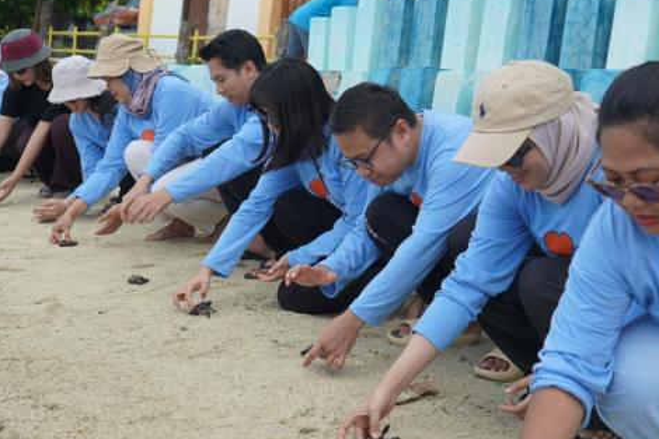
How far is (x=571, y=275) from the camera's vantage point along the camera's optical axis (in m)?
1.99

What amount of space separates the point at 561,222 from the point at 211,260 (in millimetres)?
1476

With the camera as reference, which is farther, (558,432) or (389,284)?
(389,284)

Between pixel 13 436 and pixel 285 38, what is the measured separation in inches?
217

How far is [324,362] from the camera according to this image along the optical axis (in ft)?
10.2

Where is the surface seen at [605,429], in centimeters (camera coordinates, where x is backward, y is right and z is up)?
(-252, 69, -53)

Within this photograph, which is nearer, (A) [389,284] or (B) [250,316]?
(A) [389,284]

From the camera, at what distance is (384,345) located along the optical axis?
10.9 feet

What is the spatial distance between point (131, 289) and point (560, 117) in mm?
2109

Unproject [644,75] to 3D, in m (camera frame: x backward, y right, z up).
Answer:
(-1.76, 0.55, 0.25)

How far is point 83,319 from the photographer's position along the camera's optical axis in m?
3.49

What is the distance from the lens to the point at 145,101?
501cm

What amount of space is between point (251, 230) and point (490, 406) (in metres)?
1.26

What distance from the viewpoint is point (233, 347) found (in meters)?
3.23

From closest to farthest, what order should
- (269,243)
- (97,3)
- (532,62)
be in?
1. (532,62)
2. (269,243)
3. (97,3)

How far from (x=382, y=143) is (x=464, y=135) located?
0.30 metres

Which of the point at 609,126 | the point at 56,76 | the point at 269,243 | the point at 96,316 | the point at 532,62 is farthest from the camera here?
the point at 56,76

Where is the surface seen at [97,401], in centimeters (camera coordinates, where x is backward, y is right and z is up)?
(-268, -61, -48)

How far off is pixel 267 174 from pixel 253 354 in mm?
861

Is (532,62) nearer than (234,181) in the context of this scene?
Yes

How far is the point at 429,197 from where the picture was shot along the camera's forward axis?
9.32 ft

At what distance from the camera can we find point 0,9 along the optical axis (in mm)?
18428

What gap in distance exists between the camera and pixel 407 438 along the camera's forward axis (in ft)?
8.22
